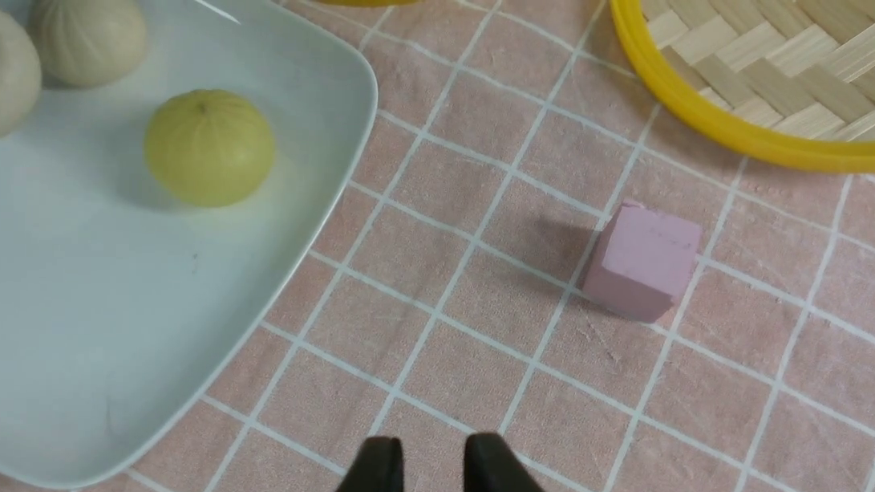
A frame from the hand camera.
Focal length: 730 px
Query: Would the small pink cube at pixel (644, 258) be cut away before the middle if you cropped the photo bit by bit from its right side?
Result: yes
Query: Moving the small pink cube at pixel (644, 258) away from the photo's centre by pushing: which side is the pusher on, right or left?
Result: left
